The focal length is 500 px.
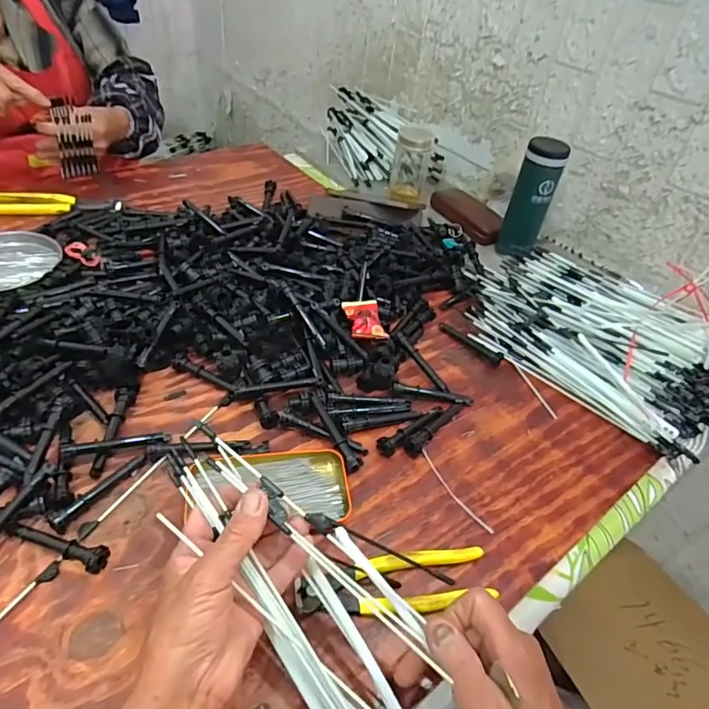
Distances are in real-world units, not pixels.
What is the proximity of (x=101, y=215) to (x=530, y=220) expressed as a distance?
67.3 centimetres

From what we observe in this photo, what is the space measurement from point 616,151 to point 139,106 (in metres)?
0.87

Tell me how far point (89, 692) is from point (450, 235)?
764 mm

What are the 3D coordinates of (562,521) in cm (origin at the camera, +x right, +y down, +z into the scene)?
(20.5, 16.4, 49.8)

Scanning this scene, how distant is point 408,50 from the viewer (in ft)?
3.41

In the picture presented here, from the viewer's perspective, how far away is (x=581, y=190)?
86.4 centimetres

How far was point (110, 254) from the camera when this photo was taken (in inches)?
27.68

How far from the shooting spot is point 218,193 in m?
0.92

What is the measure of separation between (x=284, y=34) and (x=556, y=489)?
1.34 m

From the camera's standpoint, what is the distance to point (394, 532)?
1.527ft

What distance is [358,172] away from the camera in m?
1.01

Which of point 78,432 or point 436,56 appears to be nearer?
point 78,432

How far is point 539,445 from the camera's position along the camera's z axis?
562mm

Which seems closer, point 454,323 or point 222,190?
point 454,323

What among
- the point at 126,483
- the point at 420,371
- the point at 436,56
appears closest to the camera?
the point at 126,483

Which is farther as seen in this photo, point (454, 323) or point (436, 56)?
point (436, 56)

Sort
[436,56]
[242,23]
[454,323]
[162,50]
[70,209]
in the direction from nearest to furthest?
[454,323] < [70,209] < [436,56] < [242,23] < [162,50]

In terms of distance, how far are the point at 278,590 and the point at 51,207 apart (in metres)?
0.74

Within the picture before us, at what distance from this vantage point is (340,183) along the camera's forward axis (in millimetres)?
1021

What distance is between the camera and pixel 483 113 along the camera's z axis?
0.95 metres

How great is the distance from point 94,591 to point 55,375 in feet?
0.78

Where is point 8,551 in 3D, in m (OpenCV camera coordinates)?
(-0.287, 0.164, 0.419)

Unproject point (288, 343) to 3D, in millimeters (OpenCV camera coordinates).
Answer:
(-79, -13, 603)
